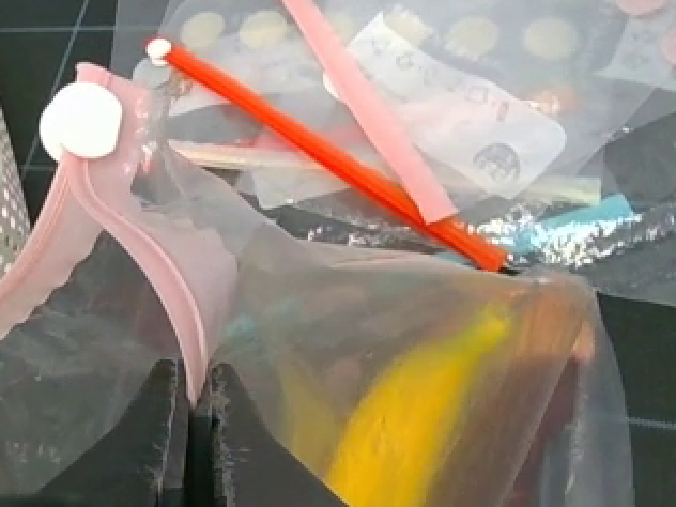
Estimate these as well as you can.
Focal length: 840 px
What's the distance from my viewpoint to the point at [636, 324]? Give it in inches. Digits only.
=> 15.8
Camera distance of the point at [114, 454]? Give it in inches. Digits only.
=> 3.7
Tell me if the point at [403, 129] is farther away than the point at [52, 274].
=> Yes.
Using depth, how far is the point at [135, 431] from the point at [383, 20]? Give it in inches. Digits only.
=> 16.8
